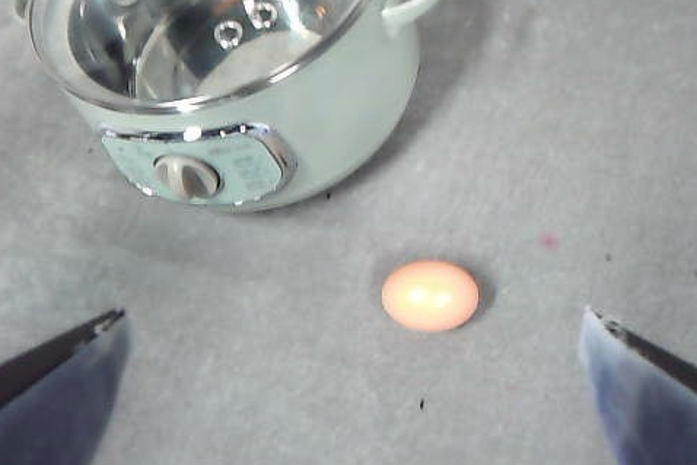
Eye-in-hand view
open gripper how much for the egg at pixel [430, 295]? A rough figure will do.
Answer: 6 centimetres
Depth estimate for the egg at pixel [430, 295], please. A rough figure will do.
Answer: 39 centimetres
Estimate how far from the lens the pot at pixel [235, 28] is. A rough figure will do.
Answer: 50 centimetres
